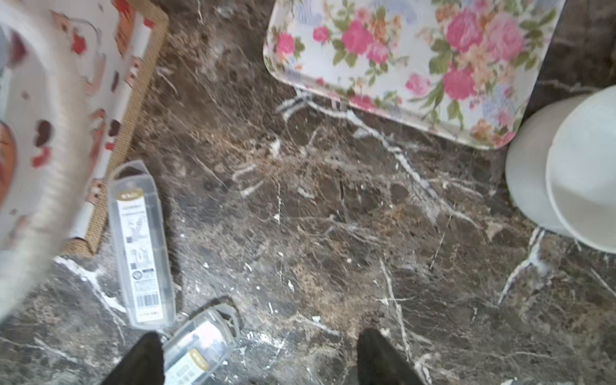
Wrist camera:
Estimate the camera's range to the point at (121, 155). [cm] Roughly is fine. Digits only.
26
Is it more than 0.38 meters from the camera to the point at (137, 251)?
No.
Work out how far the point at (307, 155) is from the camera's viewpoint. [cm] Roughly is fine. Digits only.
28
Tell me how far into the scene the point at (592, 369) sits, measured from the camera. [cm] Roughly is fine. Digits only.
32
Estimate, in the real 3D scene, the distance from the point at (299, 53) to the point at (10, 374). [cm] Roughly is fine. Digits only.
40
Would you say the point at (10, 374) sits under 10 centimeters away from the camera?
No.
